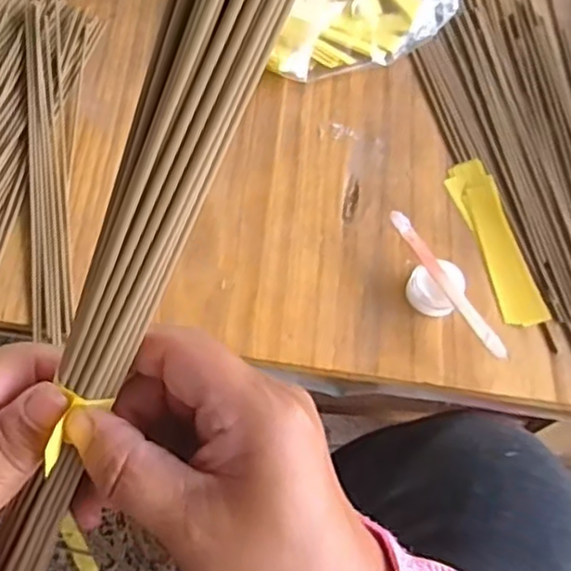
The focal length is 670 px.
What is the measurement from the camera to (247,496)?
0.204 m

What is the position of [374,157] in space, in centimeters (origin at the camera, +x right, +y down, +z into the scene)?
(7.0, -10.7, 55.6)

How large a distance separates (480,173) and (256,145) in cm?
18.1

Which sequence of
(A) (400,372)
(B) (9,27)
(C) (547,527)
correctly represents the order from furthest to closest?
(B) (9,27) → (A) (400,372) → (C) (547,527)

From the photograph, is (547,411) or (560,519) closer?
(560,519)

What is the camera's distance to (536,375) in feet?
1.628

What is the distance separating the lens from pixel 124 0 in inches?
23.32

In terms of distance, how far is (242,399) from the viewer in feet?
0.684

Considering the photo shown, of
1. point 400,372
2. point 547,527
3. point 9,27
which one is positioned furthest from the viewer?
point 9,27

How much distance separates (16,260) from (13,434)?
292 millimetres

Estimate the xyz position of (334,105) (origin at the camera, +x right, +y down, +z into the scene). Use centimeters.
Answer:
(3.9, -15.6, 57.4)

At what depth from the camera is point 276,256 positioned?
0.510 metres

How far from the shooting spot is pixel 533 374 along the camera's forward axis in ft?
1.627

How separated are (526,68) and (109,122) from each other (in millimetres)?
368

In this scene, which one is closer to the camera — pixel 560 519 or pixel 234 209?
pixel 560 519

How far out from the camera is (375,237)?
1.726 ft

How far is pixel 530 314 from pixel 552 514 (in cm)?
13.9

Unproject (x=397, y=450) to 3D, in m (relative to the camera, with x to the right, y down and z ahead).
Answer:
(0.073, 0.109, 0.484)

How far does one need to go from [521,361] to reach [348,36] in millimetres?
299

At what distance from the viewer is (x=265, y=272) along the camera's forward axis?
1.650 feet

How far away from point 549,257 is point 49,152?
391 millimetres

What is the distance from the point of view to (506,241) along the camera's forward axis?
1.757ft

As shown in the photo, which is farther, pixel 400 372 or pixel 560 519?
pixel 400 372
